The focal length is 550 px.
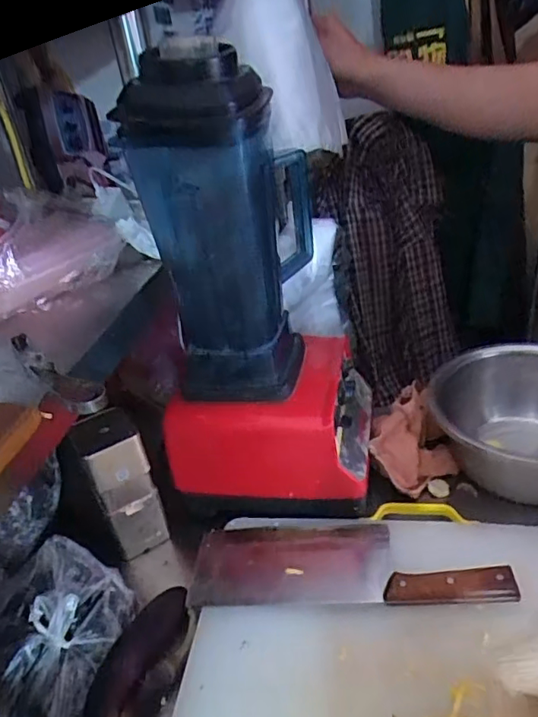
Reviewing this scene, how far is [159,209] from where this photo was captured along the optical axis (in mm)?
524

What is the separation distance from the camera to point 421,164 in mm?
1009

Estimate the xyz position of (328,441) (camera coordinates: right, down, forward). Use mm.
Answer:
(63, 88, 586)

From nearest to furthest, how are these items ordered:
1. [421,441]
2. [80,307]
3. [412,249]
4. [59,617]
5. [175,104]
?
[175,104] < [59,617] < [80,307] < [421,441] < [412,249]

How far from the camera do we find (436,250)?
112.0 cm

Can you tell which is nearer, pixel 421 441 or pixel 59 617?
pixel 59 617

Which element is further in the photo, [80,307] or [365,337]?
[365,337]

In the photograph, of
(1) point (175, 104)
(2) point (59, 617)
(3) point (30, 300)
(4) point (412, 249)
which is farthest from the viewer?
(4) point (412, 249)

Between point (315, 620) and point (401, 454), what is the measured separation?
0.233 metres

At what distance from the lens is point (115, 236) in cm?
67.0

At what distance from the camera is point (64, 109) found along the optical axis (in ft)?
2.745

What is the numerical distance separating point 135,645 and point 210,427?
213 millimetres

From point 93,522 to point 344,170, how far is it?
2.504 feet

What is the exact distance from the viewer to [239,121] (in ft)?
1.535

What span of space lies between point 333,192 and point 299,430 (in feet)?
2.086

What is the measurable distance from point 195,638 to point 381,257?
2.534 feet

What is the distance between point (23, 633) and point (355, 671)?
1.009 ft

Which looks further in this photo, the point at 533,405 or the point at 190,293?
the point at 533,405

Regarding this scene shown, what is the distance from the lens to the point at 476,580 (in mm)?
513

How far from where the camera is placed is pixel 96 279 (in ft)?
2.059

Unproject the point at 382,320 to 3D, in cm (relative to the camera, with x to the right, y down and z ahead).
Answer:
(22.6, -7.6, 110.0)

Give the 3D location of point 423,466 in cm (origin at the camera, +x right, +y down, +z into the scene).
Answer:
(19.1, 13.4, 68.5)

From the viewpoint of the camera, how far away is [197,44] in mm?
463
